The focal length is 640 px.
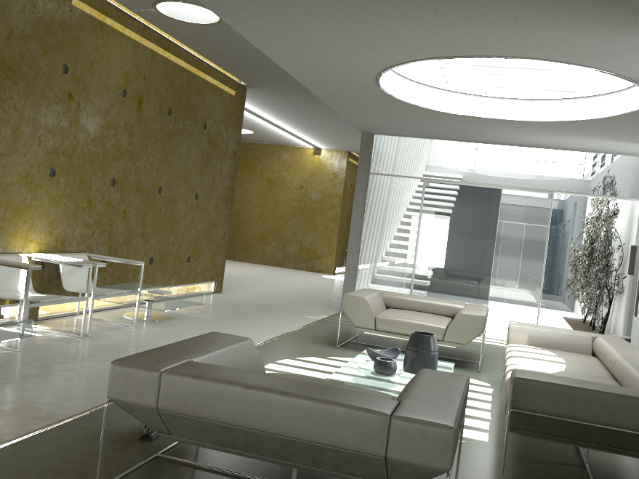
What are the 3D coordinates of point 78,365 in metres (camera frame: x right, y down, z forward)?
(-1.79, 0.94, 4.88)

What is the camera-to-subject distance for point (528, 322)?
881 cm

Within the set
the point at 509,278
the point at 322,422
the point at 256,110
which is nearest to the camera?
the point at 322,422

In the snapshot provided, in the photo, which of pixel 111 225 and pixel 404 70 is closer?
pixel 404 70

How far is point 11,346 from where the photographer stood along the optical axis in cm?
522

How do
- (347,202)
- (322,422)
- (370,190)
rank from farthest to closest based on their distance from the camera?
(347,202)
(370,190)
(322,422)

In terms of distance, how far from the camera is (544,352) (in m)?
5.38

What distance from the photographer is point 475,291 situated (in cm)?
902

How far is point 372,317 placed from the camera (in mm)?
6657

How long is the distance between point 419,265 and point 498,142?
205 centimetres

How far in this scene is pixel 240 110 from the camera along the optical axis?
10.2 m

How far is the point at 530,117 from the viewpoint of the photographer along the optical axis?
7067 millimetres

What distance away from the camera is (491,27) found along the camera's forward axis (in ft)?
13.9

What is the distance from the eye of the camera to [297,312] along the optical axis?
915 cm

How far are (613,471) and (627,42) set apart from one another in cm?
273

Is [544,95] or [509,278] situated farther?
[509,278]

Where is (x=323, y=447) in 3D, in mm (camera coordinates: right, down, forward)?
(15, 813, 2543)

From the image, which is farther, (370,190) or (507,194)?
(370,190)

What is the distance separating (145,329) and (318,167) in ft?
36.4

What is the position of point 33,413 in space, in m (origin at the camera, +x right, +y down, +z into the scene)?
(-1.62, 0.98, 3.72)

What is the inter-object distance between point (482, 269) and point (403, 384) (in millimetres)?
4733

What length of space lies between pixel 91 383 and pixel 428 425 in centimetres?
283

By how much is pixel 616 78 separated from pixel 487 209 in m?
3.20
